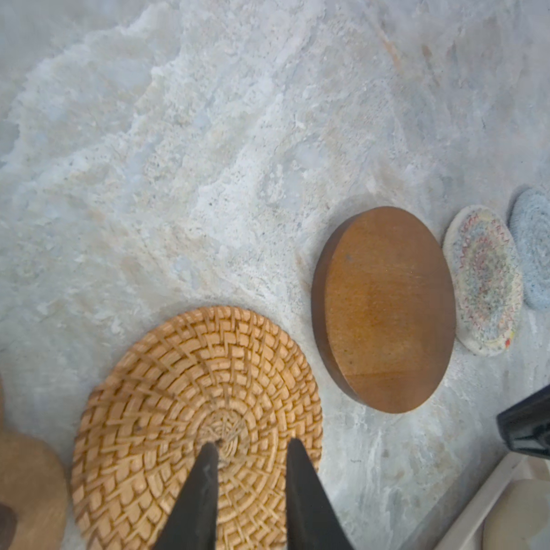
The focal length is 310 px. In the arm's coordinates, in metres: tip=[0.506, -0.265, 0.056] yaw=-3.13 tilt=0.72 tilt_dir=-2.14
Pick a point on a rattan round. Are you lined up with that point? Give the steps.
Rattan round: pixel (195, 404)
Going straight down, the gripper lands at: (207, 427)
Gap right in the picture ~ -0.005 m
Gap up in the picture ~ 0.009 m
Picture right, in the arm's axes = (cos(yaw), sin(yaw)) = (cos(-3.13), sin(-3.13)) = (-1.000, -0.012)
Picture up, in the arm's axes = (-sin(yaw), cos(yaw)) = (0.012, -1.000)
Move = gap right * picture right + gap up * picture up = -0.005 * (-1.000, -0.012) + 0.009 * (0.012, -1.000) = (0.005, -0.009) m
New position = tip + move = (0.506, -0.265) + (0.005, -0.009) = (0.511, -0.274) m
Length of the move = sqrt(0.005**2 + (-0.009)**2) = 0.010 m
Lined up (within 0.02 m)? 0.010 < 0.02, so yes
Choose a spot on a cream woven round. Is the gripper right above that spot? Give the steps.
Cream woven round: pixel (483, 281)
Going straight down, the gripper lands at: (207, 427)
Gap right in the picture ~ 0.215 m
Gap up in the picture ~ 0.066 m
Picture right, in the arm's axes = (cos(yaw), sin(yaw)) = (cos(-3.13), sin(-3.13)) = (-1.000, -0.012)
Picture up, in the arm's axes = (-sin(yaw), cos(yaw)) = (0.012, -1.000)
Move = gap right * picture right + gap up * picture up = 0.215 * (-1.000, -0.012) + 0.066 * (0.012, -1.000) = (-0.214, -0.069) m
New position = tip + move = (0.506, -0.265) + (-0.214, -0.069) = (0.292, -0.334) m
Length of the move = sqrt((-0.214)**2 + (-0.069)**2) = 0.225 m
Lined up (within 0.02 m)? 0.225 >= 0.02, so no
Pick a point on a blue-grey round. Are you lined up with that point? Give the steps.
Blue-grey round: pixel (539, 248)
Going straight down, the gripper lands at: (207, 427)
Gap right in the picture ~ 0.312 m
Gap up in the picture ~ 0.098 m
Picture right, in the arm's axes = (cos(yaw), sin(yaw)) = (cos(-3.13), sin(-3.13)) = (-1.000, -0.012)
Picture up, in the arm's axes = (-sin(yaw), cos(yaw)) = (0.012, -1.000)
Move = gap right * picture right + gap up * picture up = 0.312 * (-1.000, -0.012) + 0.098 * (0.012, -1.000) = (-0.311, -0.102) m
New position = tip + move = (0.506, -0.265) + (-0.311, -0.102) = (0.195, -0.367) m
Length of the move = sqrt((-0.311)**2 + (-0.102)**2) = 0.327 m
Lined up (within 0.02 m)? 0.327 >= 0.02, so no
